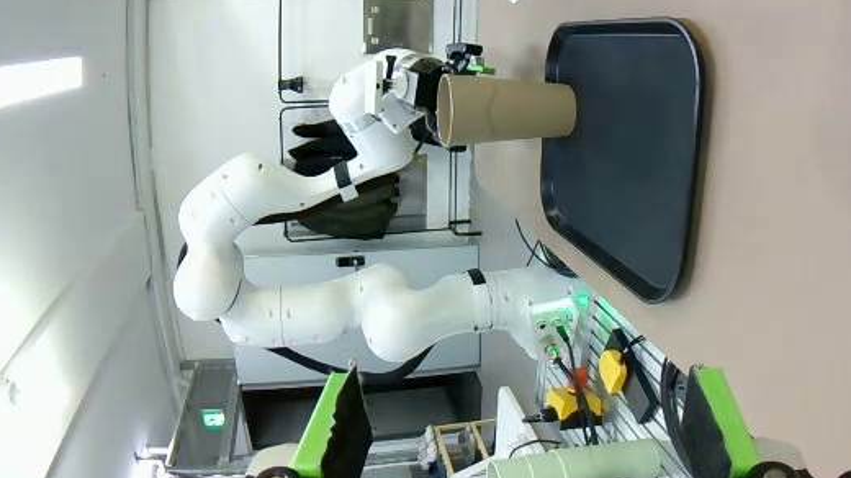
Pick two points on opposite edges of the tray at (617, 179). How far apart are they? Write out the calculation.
Actual size ≈ 26.3 cm
Opposite edges: (616, 277), (628, 20)
Apparent size = √((628 - 616)² + (277 - 20)²) = 257 px
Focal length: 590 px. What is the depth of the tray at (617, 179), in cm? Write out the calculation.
Depth = focal length · actual size / apparent size = 590 · 26.3 / 257 = 60.4 cm
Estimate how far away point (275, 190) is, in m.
0.871
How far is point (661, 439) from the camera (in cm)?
83.1
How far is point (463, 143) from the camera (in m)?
0.681
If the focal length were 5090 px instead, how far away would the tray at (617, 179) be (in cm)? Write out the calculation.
Depth = focal length · actual size / apparent size = 5090 · 26.3 / 257 = 520.9 cm
